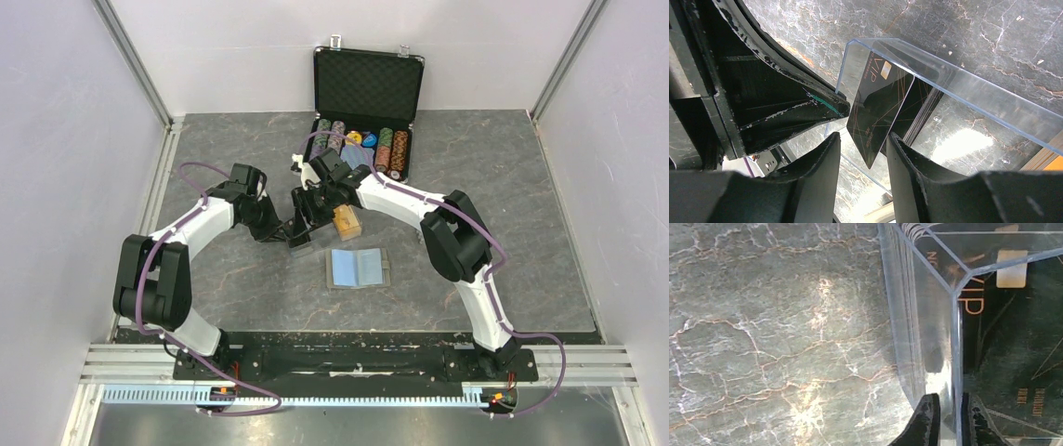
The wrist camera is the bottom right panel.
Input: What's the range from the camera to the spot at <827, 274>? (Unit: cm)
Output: 16.4
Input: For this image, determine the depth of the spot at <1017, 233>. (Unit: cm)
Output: 12.4
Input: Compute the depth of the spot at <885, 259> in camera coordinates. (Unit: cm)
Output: 16.4
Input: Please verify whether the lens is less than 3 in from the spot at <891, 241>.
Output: no
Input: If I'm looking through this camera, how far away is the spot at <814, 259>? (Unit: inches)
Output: 6.3
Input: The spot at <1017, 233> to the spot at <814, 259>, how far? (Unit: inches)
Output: 2.7
